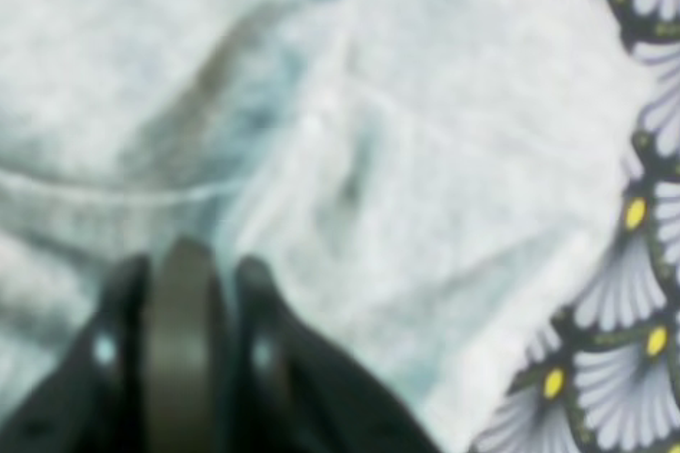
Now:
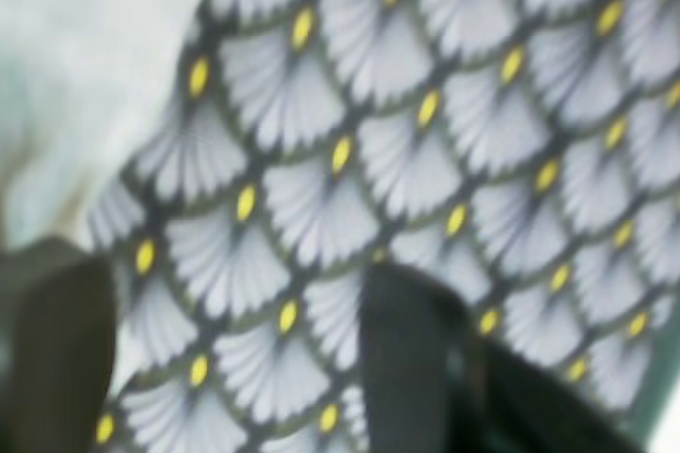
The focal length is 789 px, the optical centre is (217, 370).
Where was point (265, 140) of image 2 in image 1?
[596, 320]
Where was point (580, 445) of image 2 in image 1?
on the gripper
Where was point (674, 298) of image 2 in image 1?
out of view
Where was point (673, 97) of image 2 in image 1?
out of view
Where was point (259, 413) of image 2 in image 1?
out of view
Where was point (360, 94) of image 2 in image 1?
out of view
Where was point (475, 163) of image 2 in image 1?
out of view
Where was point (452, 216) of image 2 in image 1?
out of view
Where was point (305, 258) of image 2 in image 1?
[617, 444]
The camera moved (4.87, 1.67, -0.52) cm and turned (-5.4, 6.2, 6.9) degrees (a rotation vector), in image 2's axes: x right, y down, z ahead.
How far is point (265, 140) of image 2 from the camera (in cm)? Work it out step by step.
Same point in image 1: (596, 320)
Lens distortion: small
Corrected for the turn = (596, 320) rotated by (5.4, -6.2, -6.9) degrees = (487, 210)
Disparity in x = 487 − 265 = 222 px
Pixels from centre = 487 − 217 = 270 px
Depth = (focal length × move right − pixels from centre × move ahead) ÷ disparity = (789 × 4.87 − 270 × (-0.52)) ÷ 222 = (3842.43 − (-140.4)) ÷ 222 = 3982.83 ÷ 222 = 17.9 cm
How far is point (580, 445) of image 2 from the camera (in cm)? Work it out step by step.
Same point in image 1: it moves with the camera, so can't triangulate
Estimated depth ≈ 7.6 cm
